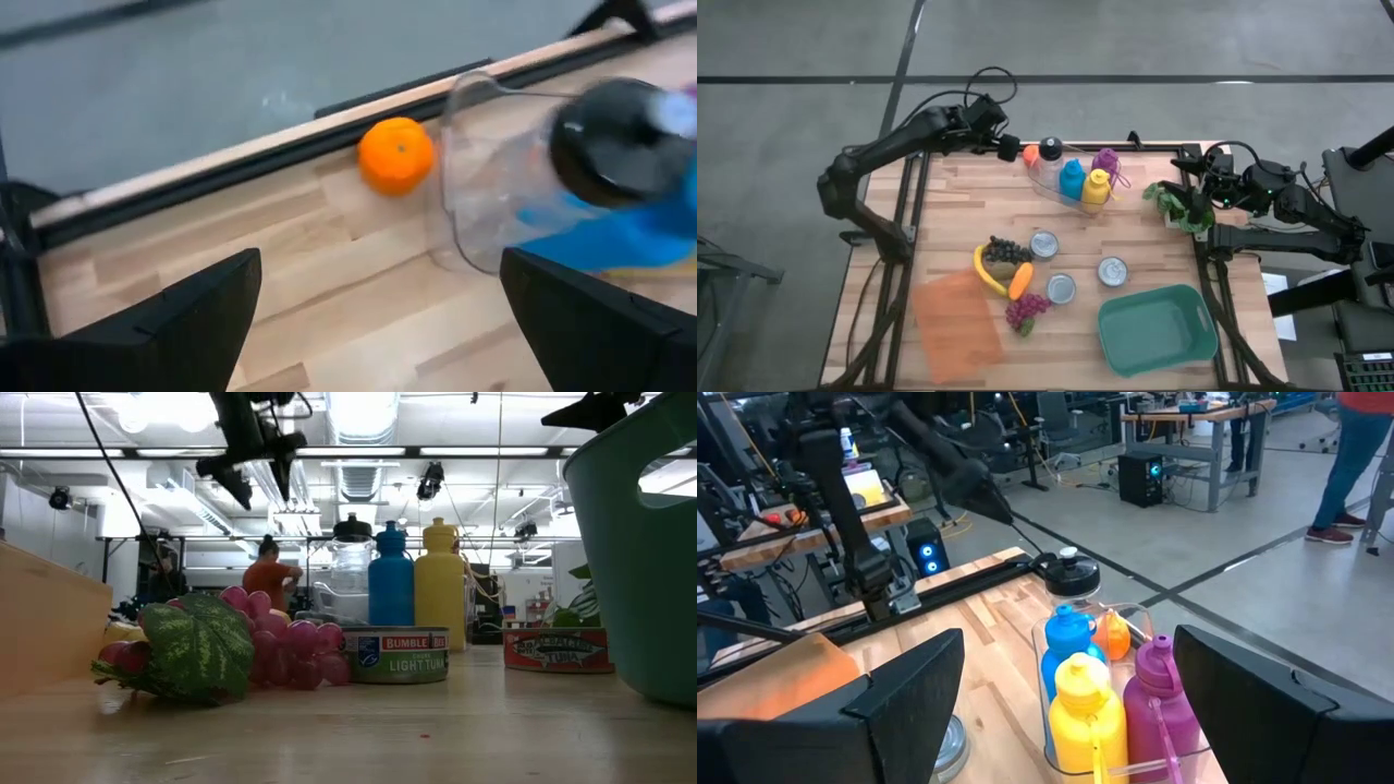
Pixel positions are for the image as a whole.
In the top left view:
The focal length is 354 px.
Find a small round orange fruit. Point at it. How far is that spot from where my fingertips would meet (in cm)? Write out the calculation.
Where the fingertips would meet: pixel (384, 261), depth ~ 11.0 cm
Small round orange fruit: pixel (396, 158), depth ~ 32.6 cm
Ahead = object depth - fingertip depth = 32.6 - 11.0 = 21.6 cm
Right of the fingertips ~ 3.2 cm
Down from the fingertips ~ -5.7 cm
Straight-line distance = sqrt(ahead**2 + right**2 + down**2) = sqrt(21.6**2 + 3.2**2 + (-5.7)**2) = 22.6 cm
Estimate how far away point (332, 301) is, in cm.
34.1
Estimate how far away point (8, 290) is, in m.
0.309
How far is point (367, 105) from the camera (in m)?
0.396
